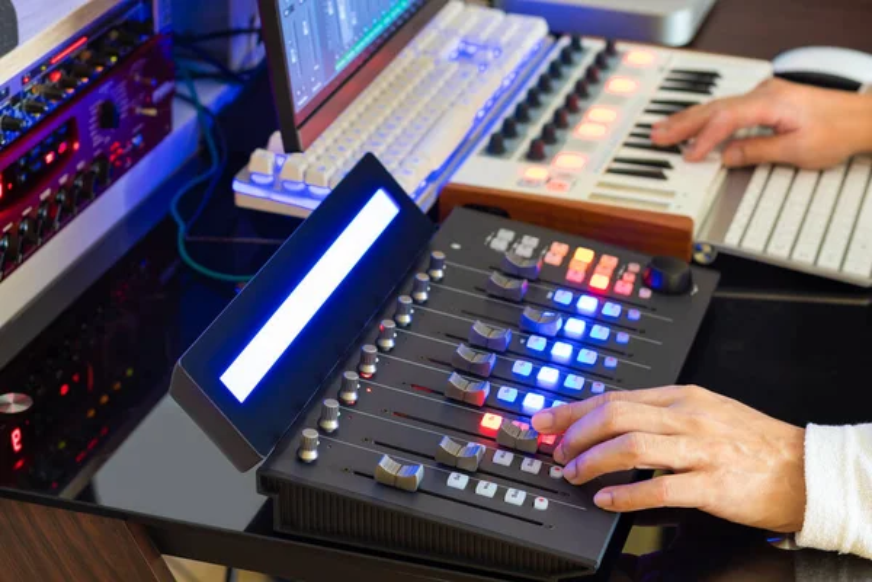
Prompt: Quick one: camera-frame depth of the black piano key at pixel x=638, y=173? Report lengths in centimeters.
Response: 185.7

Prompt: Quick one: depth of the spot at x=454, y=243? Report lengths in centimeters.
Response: 170.9

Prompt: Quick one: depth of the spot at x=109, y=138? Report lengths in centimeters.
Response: 175.5

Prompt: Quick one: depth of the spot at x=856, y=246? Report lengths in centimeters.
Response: 178.1

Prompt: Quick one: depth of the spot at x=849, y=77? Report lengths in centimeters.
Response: 206.4

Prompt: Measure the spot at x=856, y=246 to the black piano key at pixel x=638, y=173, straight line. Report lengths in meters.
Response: 0.222

